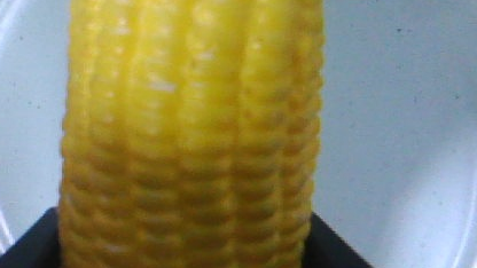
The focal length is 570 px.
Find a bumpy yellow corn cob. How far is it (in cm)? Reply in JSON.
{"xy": [189, 147], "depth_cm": 8.5}
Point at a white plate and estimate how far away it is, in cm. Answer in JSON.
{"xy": [434, 179], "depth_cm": 14.1}
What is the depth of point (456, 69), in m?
0.134
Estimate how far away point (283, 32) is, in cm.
8.7
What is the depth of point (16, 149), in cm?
18.1
